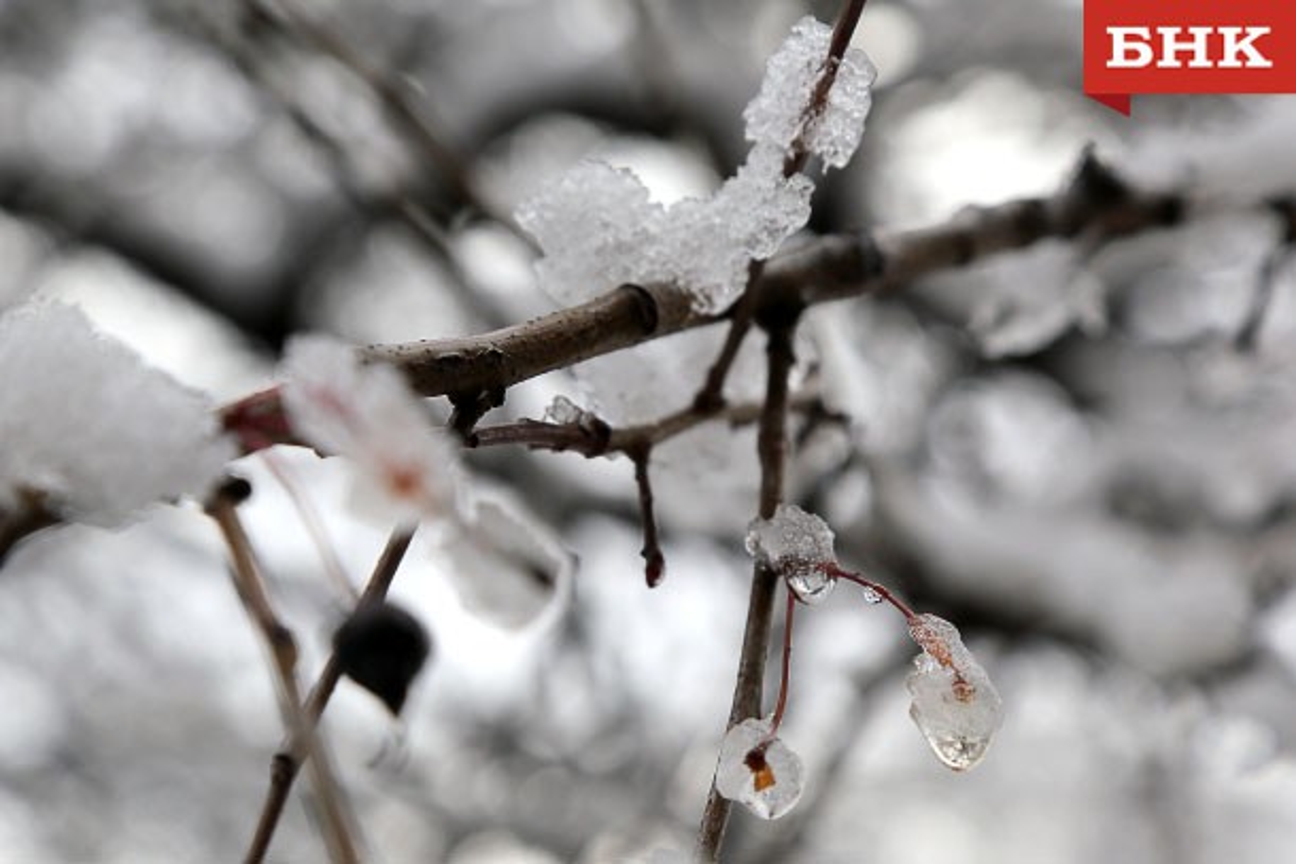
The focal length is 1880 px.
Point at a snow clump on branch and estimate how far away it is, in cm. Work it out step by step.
Pixel: (717, 226)
Edges: (547, 289), (874, 77)
Apparent span = sqrt((874 - 547)^2 + (289 - 77)^2) = 390 px
Actual span ≈ 5.1 cm
Distance from the camera = focal length * actual span / apparent span = 1880 * 5.1 / 390 = 24.6 cm
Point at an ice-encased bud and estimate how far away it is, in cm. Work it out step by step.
Pixel: (950, 695)
Edges: (927, 616), (972, 767)
Apparent span = sqrt((972 - 927)^2 + (767 - 616)^2) = 158 px
Actual span ≈ 1.8 cm
Distance from the camera = focal length * actual span / apparent span = 1880 * 1.8 / 158 = 21.4 cm
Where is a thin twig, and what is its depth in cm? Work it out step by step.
Pixel: (621, 438)
Edges: (472, 446), (821, 404)
Apparent span = sqrt((821 - 472)^2 + (446 - 404)^2) = 352 px
Actual span ≈ 4.4 cm
Distance from the camera = focal length * actual span / apparent span = 1880 * 4.4 / 352 = 23.5 cm
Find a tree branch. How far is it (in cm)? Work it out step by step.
Pixel: (785, 285)
Edges: (377, 361), (1180, 196)
Apparent span = sqrt((1180 - 377)^2 + (361 - 196)^2) = 820 px
Actual span ≈ 12.1 cm
Distance from the camera = focal length * actual span / apparent span = 1880 * 12.1 / 820 = 27.7 cm
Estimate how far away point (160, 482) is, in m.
0.192
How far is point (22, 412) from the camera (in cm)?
19.1
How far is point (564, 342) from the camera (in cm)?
21.8
